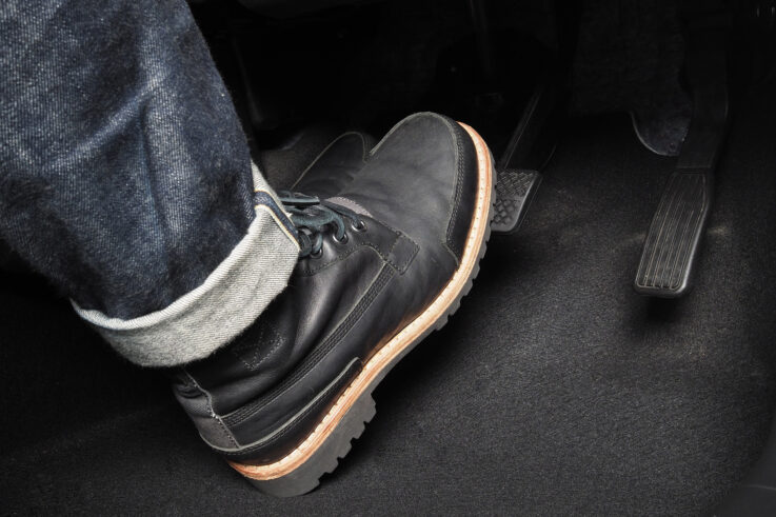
camera to the boot sole @ <381, 363> distance pls
Report lengths in mm.
Answer:
774 millimeters
For this image, is the camera closer to the textured pedal surface @ <674, 236> or not, when compared with the rolled denim cuff @ <212, 297>? Reply YES or NO.
Answer:
NO
The point at <91, 154> or the black leather boot @ <349, 303>, farther from camera?
Answer:
The black leather boot @ <349, 303>
Estimate how far from the lens the treaded rubber outsole @ <365, 399> is. Report lengths in mm.
Answer:
762 millimeters
